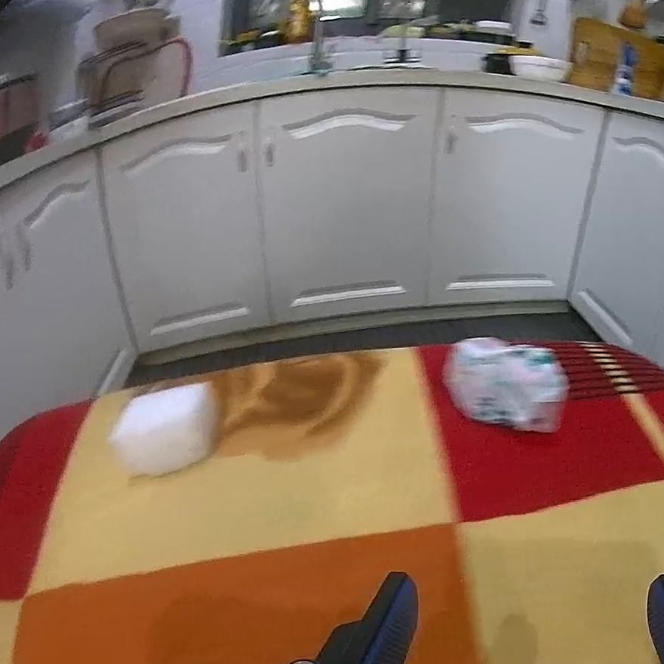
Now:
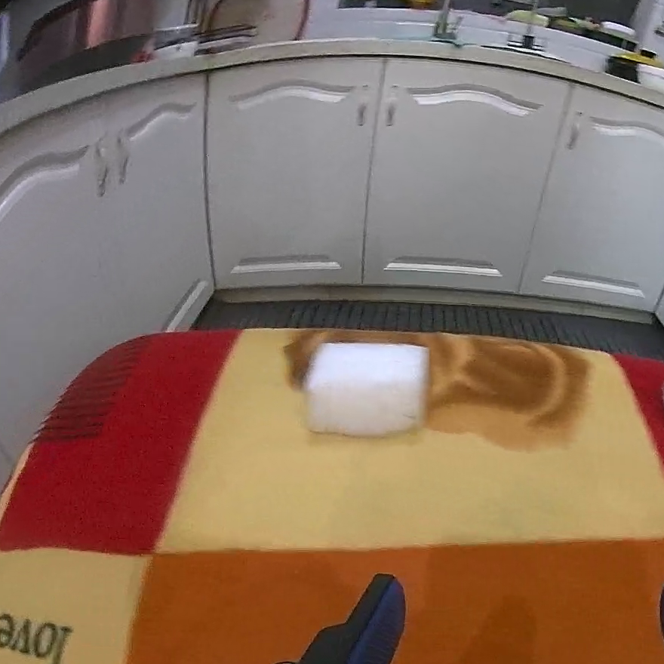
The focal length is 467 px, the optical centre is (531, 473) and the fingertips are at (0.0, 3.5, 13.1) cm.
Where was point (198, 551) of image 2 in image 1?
[52, 589]
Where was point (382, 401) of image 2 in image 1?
[169, 440]
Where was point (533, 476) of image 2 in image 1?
[297, 484]
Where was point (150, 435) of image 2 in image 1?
[23, 501]
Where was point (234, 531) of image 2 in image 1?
[75, 570]
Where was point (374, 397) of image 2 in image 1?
[162, 438]
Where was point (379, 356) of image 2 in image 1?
[166, 400]
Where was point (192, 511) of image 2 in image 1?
[51, 557]
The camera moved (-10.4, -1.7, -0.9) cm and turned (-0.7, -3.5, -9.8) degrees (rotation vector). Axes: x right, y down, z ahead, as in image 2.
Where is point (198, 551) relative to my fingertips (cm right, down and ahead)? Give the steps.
In image 1: (52, 589)
Lens distortion: too large to triangulate
Depth ≈ 16.0 cm
Right of the camera ≈ -14.3 cm
Down from the camera ≈ 3.3 cm
From the fingertips = (right, down, depth) − fingertips = (-14.3, 3.3, 16.0) − (0.0, 3.5, 13.1) = (-14.3, -0.2, 2.9) cm
Between the fingers? no
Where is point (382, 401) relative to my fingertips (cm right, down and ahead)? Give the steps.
In image 1: (169, 440)
Lens distortion: too large to triangulate
Depth ≈ 21.1 cm
Right of the camera ≈ -7.0 cm
Down from the camera ≈ -3.4 cm
From the fingertips = (right, down, depth) − fingertips = (-7.0, -3.4, 21.1) − (0.0, 3.5, 13.1) = (-7.0, -6.9, 8.0) cm
Between the fingers? no
